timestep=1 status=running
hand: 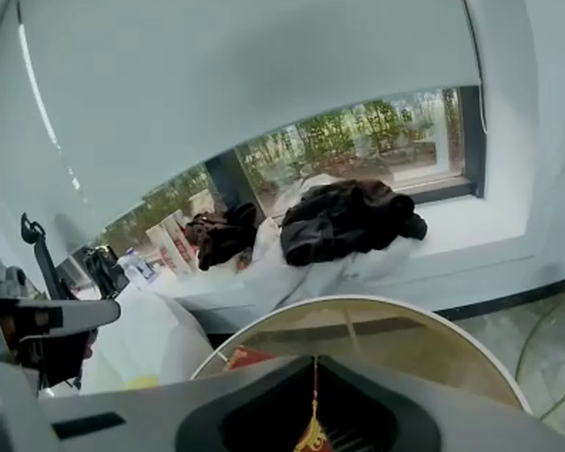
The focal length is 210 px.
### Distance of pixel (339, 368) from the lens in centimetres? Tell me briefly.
The camera is 8.1 centimeters from pixel (339, 368).

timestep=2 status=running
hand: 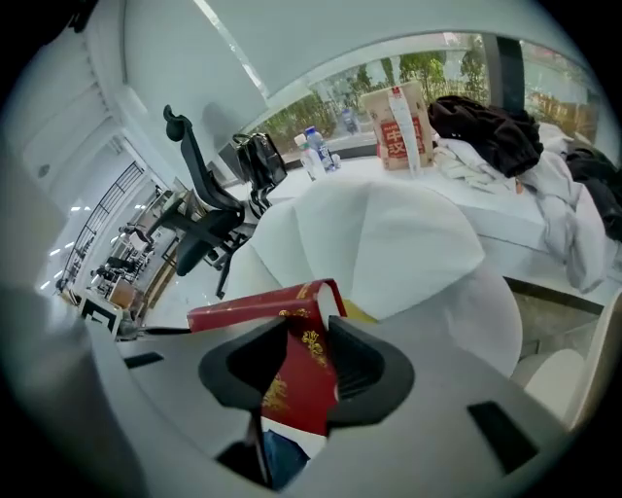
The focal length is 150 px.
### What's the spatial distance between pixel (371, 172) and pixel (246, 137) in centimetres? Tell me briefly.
Just about 67.2 centimeters.

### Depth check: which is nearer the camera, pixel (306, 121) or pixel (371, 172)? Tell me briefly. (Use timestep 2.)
Pretty sure it's pixel (371, 172).

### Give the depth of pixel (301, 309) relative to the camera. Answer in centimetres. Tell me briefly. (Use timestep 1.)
The depth is 44.6 centimeters.

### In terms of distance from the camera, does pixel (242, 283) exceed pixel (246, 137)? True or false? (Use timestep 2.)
false

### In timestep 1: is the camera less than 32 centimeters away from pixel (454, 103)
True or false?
false

